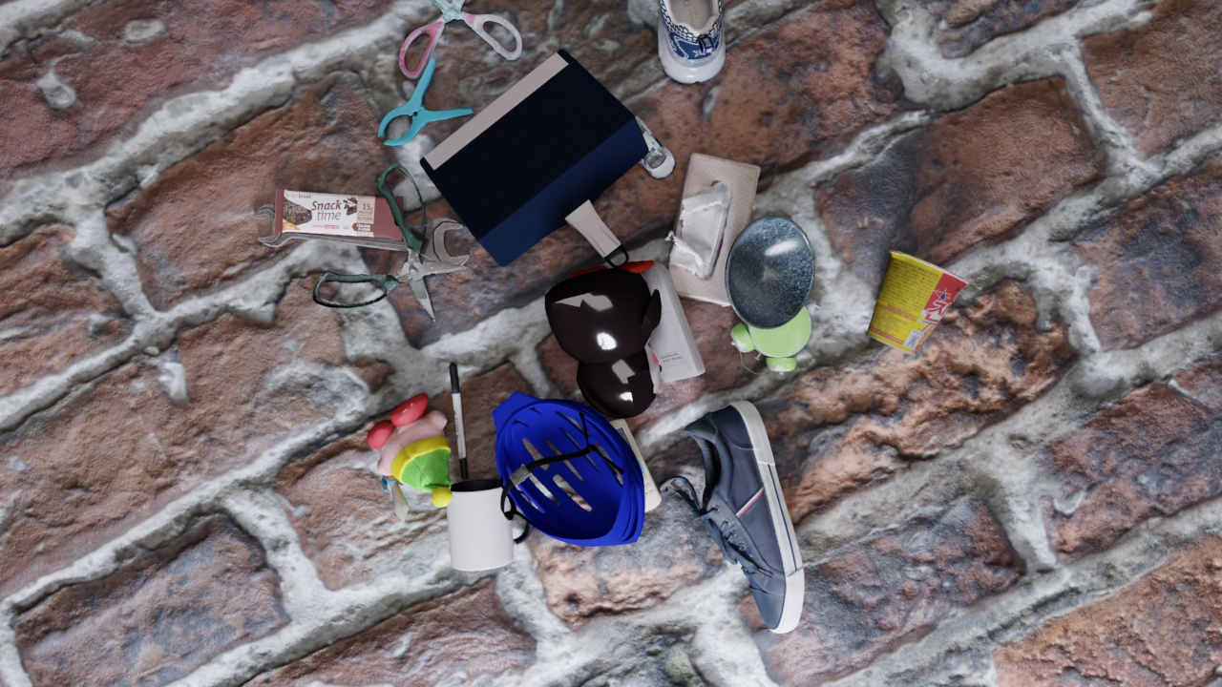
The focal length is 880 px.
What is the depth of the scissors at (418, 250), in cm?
109.3
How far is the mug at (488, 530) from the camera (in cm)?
110.3
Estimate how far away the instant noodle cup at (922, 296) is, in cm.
110.4
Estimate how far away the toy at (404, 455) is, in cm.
107.9
